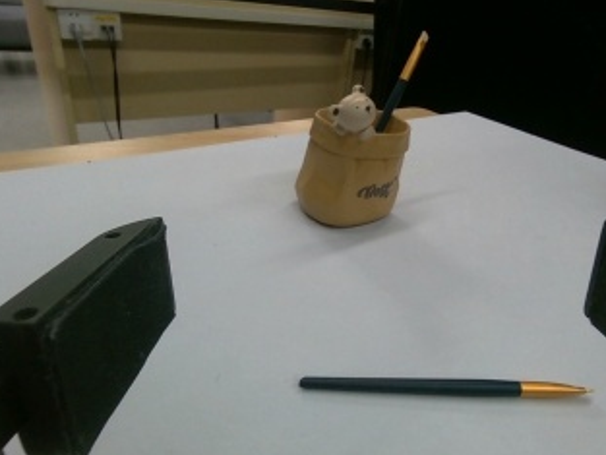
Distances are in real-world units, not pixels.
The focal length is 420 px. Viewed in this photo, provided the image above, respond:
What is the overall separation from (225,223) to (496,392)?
214 millimetres

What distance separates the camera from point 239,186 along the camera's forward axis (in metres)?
0.38

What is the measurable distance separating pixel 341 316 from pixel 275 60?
5.512 feet

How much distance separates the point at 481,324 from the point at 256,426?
147 millimetres

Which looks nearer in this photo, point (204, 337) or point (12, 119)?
point (204, 337)

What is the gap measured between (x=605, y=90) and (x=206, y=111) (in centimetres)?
134.2

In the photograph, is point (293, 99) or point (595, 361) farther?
point (293, 99)

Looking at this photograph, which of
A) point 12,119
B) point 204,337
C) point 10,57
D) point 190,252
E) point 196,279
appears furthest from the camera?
point 10,57

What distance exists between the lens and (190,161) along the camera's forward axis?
1.365 ft

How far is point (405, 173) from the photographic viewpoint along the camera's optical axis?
44.6 cm

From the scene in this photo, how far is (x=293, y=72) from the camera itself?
1.82 metres

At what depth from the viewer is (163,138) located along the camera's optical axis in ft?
1.70

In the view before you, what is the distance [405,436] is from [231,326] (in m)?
0.10

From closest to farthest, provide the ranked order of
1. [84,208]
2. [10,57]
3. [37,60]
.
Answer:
[84,208], [37,60], [10,57]

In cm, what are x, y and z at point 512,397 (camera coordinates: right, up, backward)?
(10.5, -8.6, -20.2)

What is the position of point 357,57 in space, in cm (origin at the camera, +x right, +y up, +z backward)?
(25.1, 78.3, -191.4)

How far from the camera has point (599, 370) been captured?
0.22 meters

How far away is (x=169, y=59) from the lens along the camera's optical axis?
1.53 m

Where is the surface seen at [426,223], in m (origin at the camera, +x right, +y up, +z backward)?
(0.106, 0.003, -0.353)

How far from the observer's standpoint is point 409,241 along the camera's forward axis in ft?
1.07

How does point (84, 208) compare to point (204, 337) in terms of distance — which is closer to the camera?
point (204, 337)

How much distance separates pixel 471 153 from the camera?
520 mm

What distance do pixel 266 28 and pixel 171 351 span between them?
1675 millimetres
